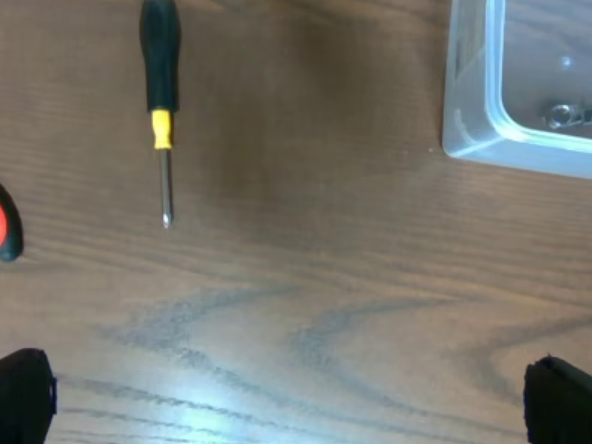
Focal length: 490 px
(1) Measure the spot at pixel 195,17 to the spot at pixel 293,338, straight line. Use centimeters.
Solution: 22.2
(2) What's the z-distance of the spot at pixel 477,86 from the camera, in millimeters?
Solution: 252
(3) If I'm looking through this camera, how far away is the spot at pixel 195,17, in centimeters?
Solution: 32.4
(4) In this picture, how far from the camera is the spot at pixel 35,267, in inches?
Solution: 11.9
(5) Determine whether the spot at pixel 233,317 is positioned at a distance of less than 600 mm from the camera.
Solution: yep
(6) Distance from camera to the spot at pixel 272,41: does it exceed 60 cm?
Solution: nope
